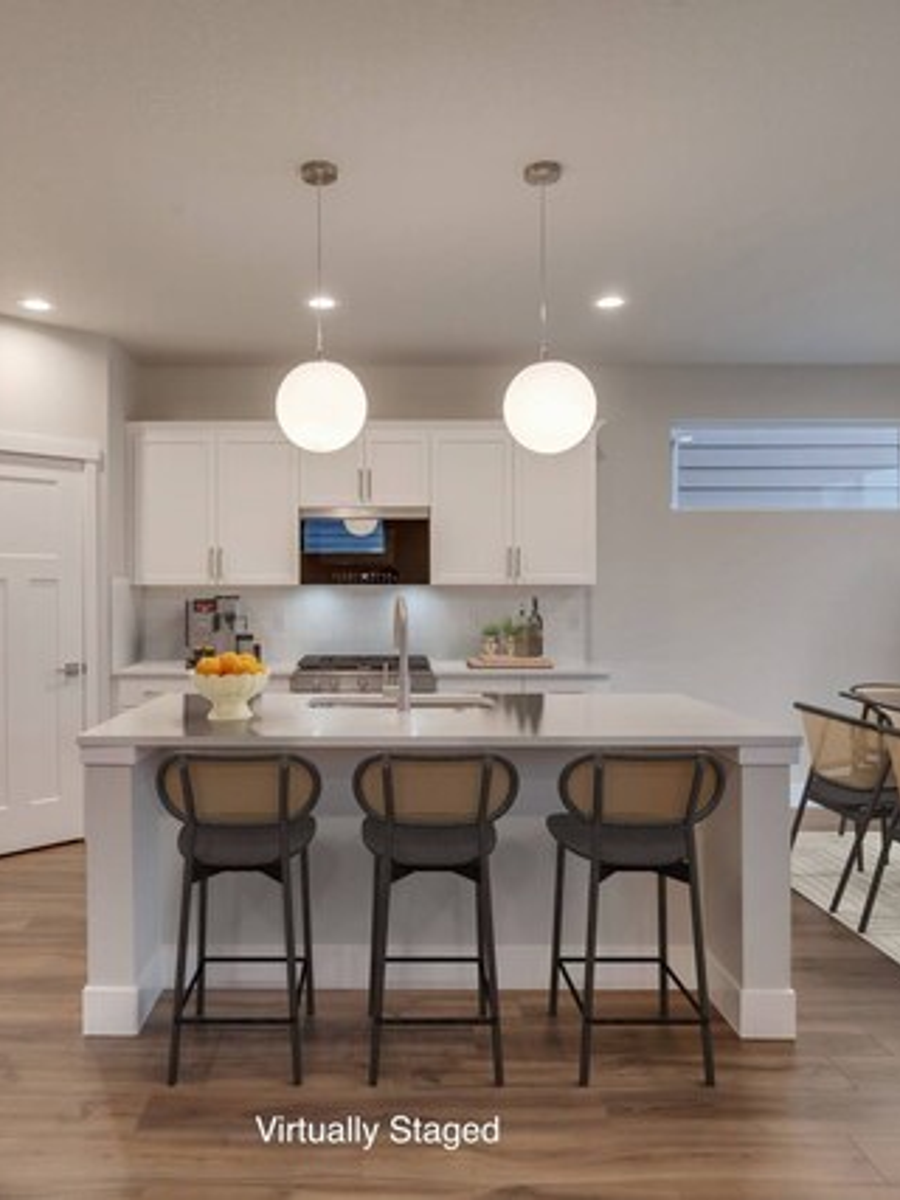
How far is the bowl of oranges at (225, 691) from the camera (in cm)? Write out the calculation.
Edges: (191, 677), (268, 677)
True size: about 25.8 cm
Size in the image = 268 - 191 = 77 px
Focal length: about 900 px
Distance from the camera = focal length * true size / size in the image = 900 * 25.8 / 77 = 301.6 cm
